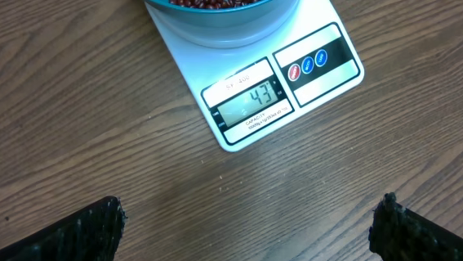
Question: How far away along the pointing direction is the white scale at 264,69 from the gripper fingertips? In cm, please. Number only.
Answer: 16.1

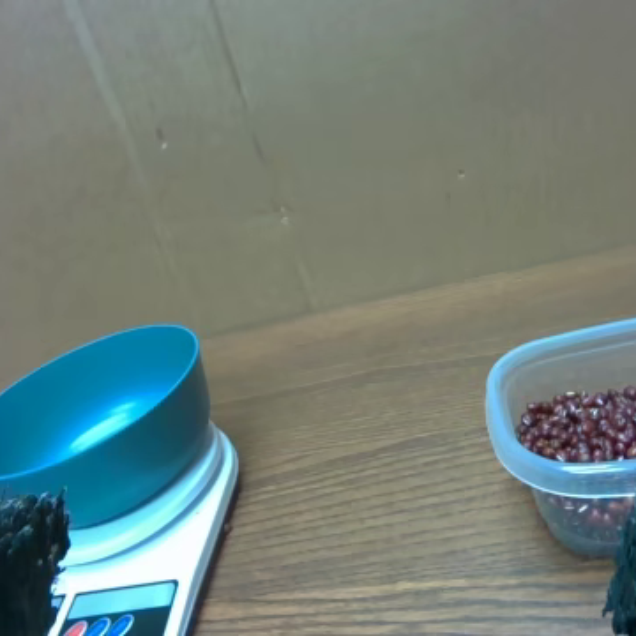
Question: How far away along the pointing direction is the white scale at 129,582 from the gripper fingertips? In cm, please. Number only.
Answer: 16.2

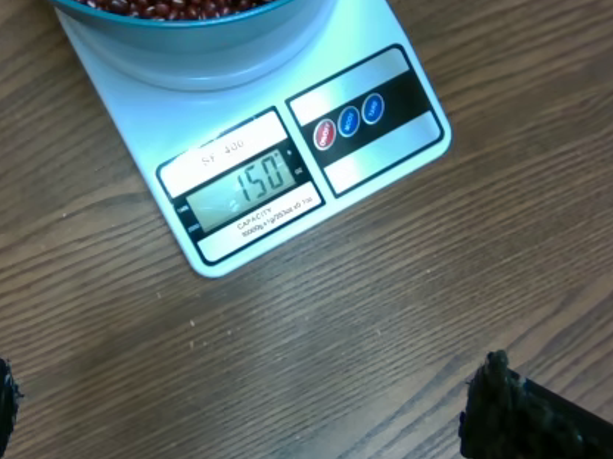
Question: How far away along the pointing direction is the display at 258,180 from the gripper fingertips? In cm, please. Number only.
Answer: 15.2

